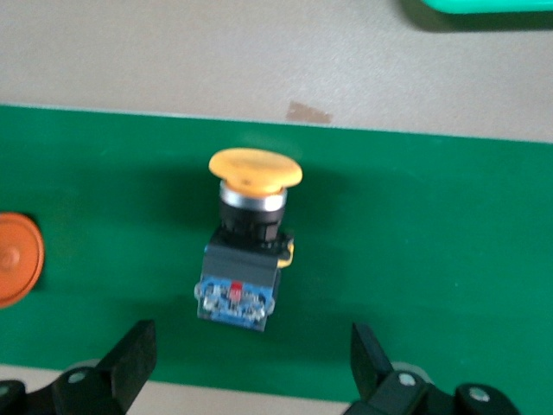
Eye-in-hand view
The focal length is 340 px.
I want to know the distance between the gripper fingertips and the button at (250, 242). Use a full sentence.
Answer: Measured from the fingertips, the button at (250, 242) is 50 millimetres away.
